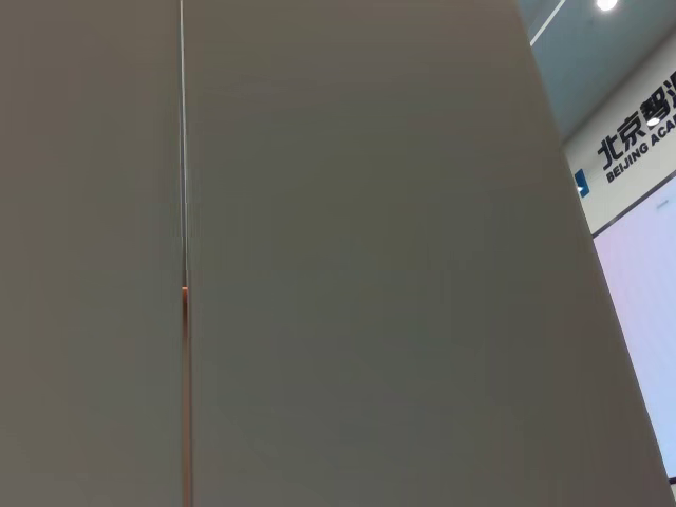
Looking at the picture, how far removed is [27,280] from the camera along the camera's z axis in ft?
1.463

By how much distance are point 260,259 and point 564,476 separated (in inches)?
11.69

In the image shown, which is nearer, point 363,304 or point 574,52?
point 363,304

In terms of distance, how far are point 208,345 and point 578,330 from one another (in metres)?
0.328

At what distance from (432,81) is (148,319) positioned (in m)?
0.376

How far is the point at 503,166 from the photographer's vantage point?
63.5 cm

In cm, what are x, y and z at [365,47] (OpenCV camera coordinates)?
(2.1, -21.0, 64.8)

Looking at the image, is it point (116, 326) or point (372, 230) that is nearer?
point (116, 326)

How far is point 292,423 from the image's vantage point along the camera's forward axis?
0.460m

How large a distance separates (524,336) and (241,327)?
24.7 cm

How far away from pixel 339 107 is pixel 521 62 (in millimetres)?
239

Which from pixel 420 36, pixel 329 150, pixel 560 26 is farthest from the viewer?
pixel 560 26

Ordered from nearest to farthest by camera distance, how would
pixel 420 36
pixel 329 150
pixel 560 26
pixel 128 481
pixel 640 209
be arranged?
pixel 128 481 → pixel 329 150 → pixel 420 36 → pixel 560 26 → pixel 640 209

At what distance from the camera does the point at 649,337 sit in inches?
215.70

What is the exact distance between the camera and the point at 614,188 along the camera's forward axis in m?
6.200

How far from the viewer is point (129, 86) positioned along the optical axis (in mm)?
541

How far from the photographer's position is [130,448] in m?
0.419

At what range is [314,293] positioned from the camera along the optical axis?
0.509 meters

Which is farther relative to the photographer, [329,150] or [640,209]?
[640,209]

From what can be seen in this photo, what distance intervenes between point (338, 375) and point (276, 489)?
0.093 m

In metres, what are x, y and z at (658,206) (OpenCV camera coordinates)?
(2.772, -0.430, 5.715)

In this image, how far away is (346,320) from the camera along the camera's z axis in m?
0.508

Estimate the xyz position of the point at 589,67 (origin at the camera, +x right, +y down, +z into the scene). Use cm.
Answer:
(221.0, -169.9, 583.3)
